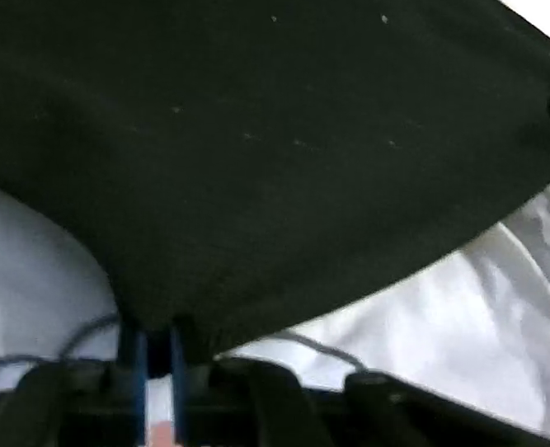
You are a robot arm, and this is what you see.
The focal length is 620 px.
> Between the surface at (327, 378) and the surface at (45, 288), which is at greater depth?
the surface at (327, 378)
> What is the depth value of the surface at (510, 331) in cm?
29.6 centimeters
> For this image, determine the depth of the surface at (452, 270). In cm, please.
29.4 centimeters
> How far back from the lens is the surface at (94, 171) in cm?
16.3 centimeters
